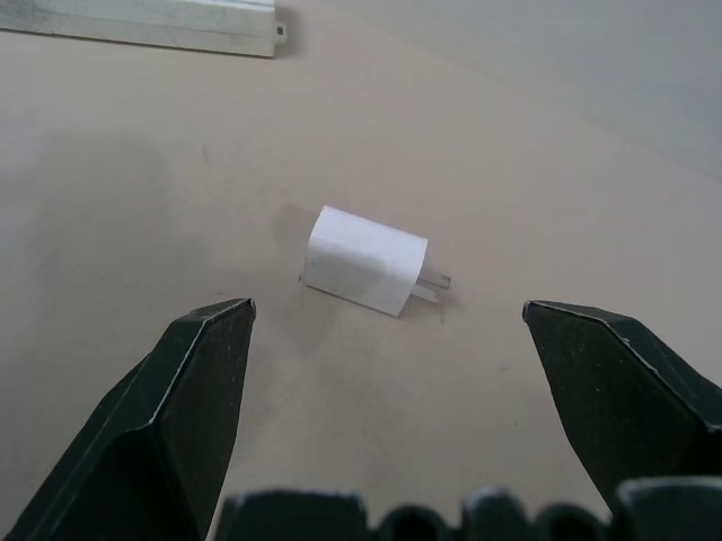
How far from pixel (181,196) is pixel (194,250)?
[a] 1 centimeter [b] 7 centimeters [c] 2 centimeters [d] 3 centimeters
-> [d]
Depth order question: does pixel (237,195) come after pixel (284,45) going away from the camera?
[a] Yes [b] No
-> [b]
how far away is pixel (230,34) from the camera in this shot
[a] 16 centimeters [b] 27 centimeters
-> [b]
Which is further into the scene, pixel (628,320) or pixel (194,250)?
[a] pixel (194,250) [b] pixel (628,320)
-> [a]
